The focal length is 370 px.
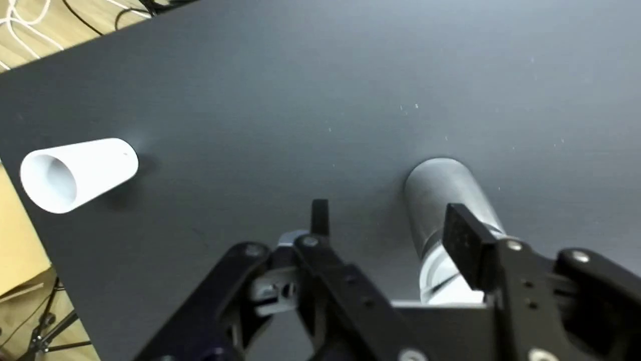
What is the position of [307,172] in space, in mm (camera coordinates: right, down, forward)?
(-22, -14, 531)

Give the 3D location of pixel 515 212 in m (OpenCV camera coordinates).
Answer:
(0.263, 0.042, 0.502)

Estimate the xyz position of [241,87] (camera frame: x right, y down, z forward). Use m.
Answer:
(-0.113, -0.131, 0.511)

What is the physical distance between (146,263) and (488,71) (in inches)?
23.70

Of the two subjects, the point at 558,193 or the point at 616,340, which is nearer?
the point at 616,340

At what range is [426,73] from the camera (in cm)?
46.6

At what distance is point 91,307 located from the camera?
68.1 cm

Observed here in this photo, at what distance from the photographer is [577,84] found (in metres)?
0.442

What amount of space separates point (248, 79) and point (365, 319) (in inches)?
18.55

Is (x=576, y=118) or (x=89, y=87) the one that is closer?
(x=576, y=118)

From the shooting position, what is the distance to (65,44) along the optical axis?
1.568 meters

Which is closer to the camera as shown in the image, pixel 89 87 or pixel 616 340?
pixel 616 340

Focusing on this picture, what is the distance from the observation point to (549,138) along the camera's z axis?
1.529ft

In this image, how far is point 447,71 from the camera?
46.1cm

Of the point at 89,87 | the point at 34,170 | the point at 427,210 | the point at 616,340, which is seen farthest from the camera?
the point at 89,87

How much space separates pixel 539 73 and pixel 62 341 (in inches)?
86.27

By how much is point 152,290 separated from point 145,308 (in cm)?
4.6

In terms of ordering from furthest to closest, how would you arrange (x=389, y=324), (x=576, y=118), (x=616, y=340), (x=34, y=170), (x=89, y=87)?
(x=89, y=87)
(x=34, y=170)
(x=576, y=118)
(x=616, y=340)
(x=389, y=324)

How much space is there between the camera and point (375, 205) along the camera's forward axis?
0.530 m

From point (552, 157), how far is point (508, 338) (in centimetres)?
47.5

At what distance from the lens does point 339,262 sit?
110mm

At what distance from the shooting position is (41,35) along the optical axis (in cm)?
157.3

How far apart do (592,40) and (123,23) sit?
5.352ft
